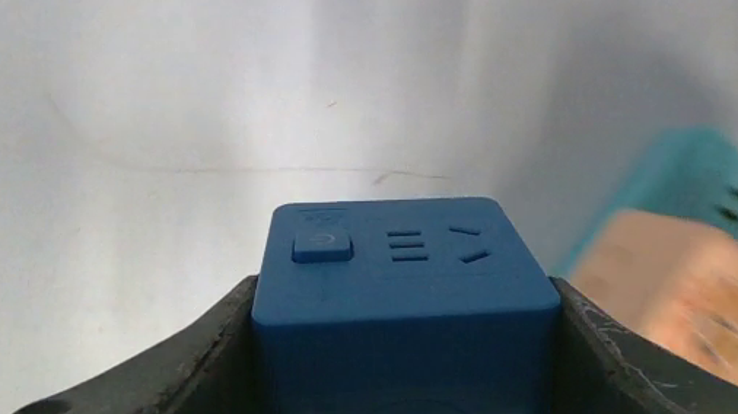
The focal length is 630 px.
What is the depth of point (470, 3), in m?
0.264
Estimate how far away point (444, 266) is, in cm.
12.9
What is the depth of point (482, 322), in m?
0.115
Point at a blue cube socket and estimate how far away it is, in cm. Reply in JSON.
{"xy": [407, 299], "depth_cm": 11.7}
